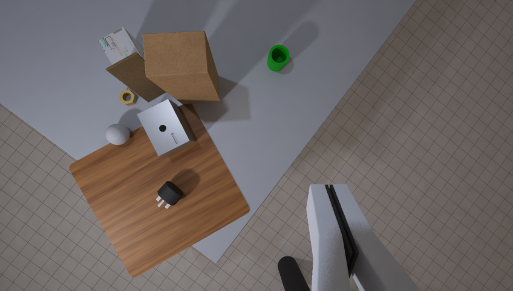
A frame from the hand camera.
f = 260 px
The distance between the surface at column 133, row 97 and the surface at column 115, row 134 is 8 cm.
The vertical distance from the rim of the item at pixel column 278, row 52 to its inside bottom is 4 cm.
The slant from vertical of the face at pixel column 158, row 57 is 90°.
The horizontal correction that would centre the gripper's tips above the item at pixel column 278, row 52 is 20 cm.
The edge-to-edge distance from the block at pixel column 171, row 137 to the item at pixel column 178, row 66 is 1 cm.
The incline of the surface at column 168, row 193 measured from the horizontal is 1°.
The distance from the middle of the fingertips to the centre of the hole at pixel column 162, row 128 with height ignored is 18 cm.
